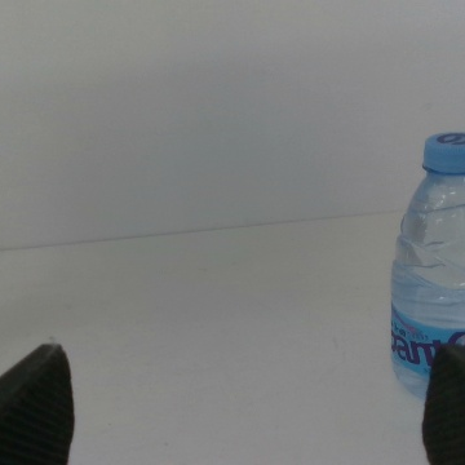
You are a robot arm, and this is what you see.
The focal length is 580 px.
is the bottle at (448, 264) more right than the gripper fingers Yes
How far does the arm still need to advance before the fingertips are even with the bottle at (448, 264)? Still 21.0 cm.
